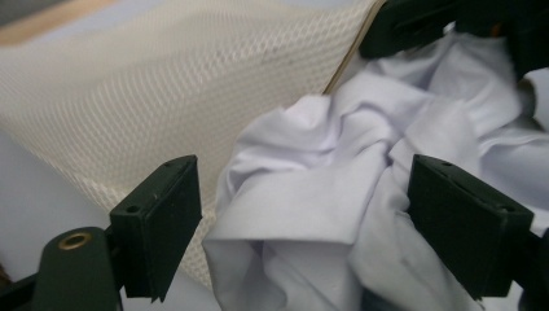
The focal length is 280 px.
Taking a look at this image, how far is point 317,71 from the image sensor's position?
0.135 m

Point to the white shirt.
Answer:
(336,195)

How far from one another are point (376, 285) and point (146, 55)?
28.5 cm

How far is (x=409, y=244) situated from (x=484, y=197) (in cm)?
2.5

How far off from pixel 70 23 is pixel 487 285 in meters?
0.429

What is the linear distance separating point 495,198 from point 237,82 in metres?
0.114

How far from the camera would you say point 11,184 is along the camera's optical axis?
20.2 centimetres

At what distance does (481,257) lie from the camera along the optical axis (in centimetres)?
6.8

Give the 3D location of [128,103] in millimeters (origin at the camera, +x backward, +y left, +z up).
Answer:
(-154, 80, 29)

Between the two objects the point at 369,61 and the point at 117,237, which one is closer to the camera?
the point at 117,237

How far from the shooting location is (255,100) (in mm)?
145

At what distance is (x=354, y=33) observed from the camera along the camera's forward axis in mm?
131

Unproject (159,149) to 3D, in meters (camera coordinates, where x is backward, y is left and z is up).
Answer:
(-0.154, 0.063, 0.003)

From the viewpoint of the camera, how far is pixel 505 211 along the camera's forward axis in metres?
0.064

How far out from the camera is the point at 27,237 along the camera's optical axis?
0.597 feet

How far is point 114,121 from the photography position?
156 mm

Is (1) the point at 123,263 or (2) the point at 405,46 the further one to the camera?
(2) the point at 405,46

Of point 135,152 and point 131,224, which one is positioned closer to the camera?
point 131,224
